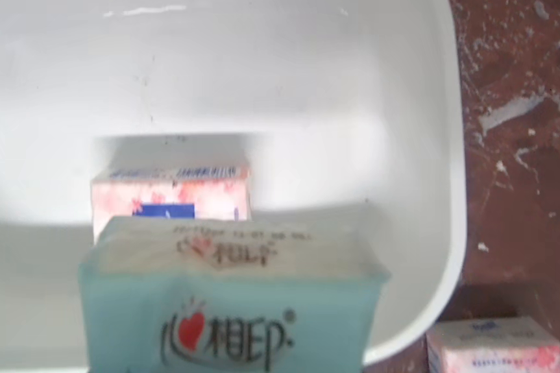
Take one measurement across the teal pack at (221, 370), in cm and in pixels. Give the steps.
Real size ≈ 4.6 cm
Edge pixels: (90, 370), (361, 370)
Size in pixels = 361 - 90 = 271 px
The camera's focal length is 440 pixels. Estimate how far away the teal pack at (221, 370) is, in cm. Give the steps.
Depth = focal length * real size / size in pixels = 440 * 4.6 / 271 = 7.5 cm
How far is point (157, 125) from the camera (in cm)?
23.1
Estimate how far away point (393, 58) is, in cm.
20.2
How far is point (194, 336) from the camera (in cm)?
7.3
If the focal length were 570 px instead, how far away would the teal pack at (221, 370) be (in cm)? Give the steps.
Depth = focal length * real size / size in pixels = 570 * 4.6 / 271 = 9.7 cm
